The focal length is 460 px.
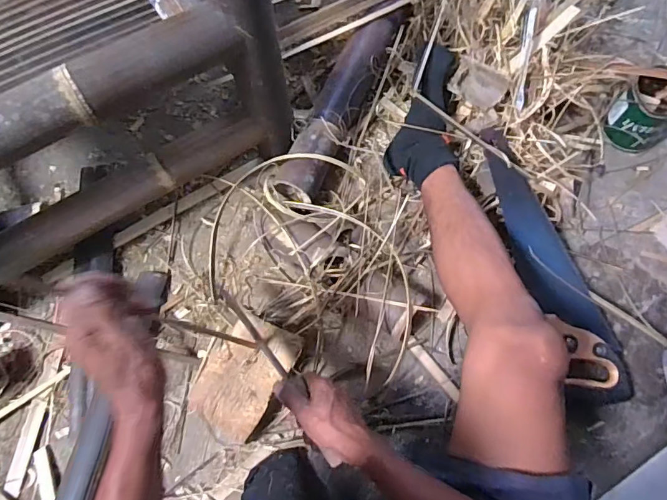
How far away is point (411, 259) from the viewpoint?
2.548 ft

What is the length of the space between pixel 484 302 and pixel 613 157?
0.445m

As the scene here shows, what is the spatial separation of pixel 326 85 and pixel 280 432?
606 millimetres

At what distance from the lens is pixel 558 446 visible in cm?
50.8

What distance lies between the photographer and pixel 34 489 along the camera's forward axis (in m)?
0.669

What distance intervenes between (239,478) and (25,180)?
66.1cm

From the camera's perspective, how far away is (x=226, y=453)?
679mm

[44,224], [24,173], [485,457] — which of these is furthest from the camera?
[24,173]

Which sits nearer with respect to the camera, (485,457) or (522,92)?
(485,457)

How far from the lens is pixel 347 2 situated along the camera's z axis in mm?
849

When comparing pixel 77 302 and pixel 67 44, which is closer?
pixel 77 302

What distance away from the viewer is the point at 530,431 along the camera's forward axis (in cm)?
51.2

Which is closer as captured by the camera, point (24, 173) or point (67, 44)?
point (67, 44)

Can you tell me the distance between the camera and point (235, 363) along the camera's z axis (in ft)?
2.264

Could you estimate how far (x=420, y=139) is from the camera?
770mm

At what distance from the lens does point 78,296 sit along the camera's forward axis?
1.191 ft

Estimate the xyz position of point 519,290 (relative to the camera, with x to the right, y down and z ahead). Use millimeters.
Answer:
(247, 53, 607)

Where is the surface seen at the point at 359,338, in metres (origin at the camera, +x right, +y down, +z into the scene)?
(0.042, 0.143, 0.741)

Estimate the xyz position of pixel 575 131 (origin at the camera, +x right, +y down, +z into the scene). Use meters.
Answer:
(0.441, -0.216, 0.833)

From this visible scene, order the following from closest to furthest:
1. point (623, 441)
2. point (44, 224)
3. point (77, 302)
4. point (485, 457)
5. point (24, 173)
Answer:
point (77, 302) < point (485, 457) < point (623, 441) < point (44, 224) < point (24, 173)

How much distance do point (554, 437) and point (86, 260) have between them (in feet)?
2.443

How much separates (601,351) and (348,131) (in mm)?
539

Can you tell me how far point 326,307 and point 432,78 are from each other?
1.394 feet
